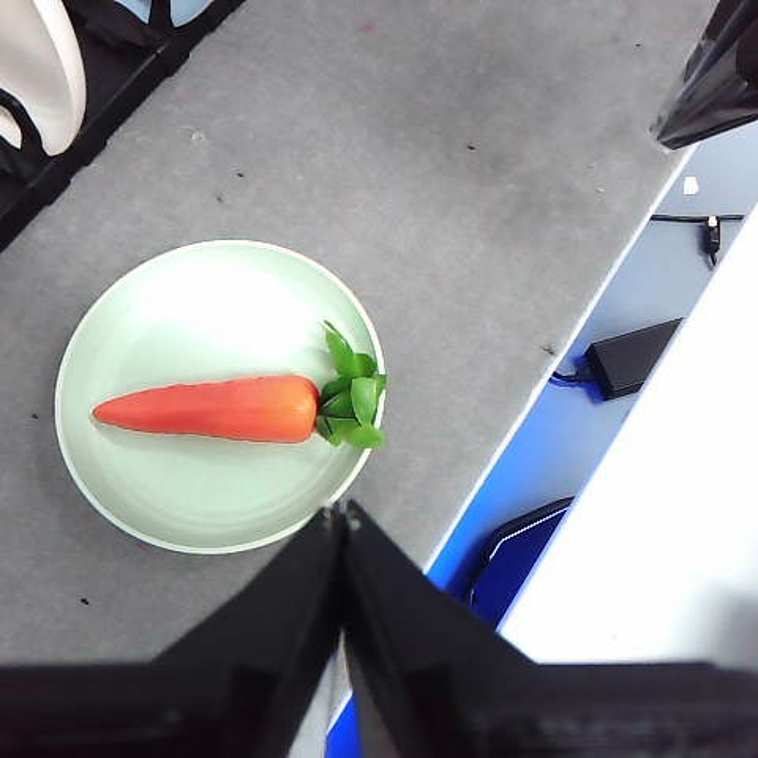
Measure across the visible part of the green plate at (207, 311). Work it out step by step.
True size ≈ 19.9 cm
Edges: (189, 552), (243, 242)
Size in pixels = sqrt((243 - 189)^2 + (552 - 242)^2) = 315 px
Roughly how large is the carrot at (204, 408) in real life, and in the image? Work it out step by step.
True size ≈ 13.9 cm
Edges: (95, 408), (316, 408)
Size in pixels = 316 - 95 = 221 px
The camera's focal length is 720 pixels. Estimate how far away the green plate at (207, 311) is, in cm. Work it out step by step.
Depth = focal length * true size / size in pixels = 720 * 19.9 / 315 = 45.5 cm
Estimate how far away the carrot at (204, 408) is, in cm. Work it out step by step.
Depth = focal length * true size / size in pixels = 720 * 13.9 / 221 = 45.3 cm
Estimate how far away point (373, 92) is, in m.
0.536
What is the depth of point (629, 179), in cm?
50.2
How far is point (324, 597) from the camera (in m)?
0.103
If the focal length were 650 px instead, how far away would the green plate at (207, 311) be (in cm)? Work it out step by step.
Depth = focal length * true size / size in pixels = 650 * 19.9 / 315 = 41.1 cm
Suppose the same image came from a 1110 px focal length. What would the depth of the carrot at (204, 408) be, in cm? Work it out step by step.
Depth = focal length * true size / size in pixels = 1110 * 13.9 / 221 = 69.8 cm
